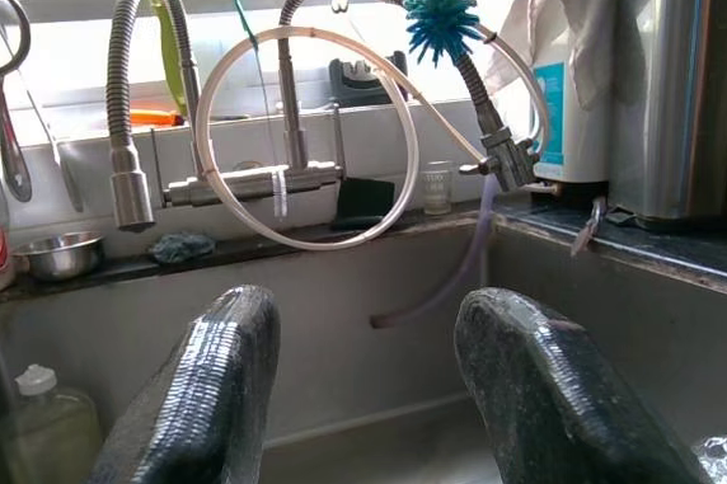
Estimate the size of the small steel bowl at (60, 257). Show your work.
Real size ≈ 8.6 cm
Endpoints: (20, 267), (101, 247)
Size in the image = sqrt((101 - 20)^2 + (267 - 247)^2) = 83 px
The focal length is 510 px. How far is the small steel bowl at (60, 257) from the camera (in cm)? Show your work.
Distance from the camera = focal length * real size / size in the image = 510 * 8.6 / 83 = 52.8 cm
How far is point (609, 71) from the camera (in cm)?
47.4
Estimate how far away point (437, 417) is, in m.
0.601
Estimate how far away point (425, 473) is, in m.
0.521
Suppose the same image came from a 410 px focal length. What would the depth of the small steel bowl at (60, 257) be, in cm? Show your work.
Distance from the camera = focal length * real size / size in the image = 410 * 8.6 / 83 = 42.5 cm
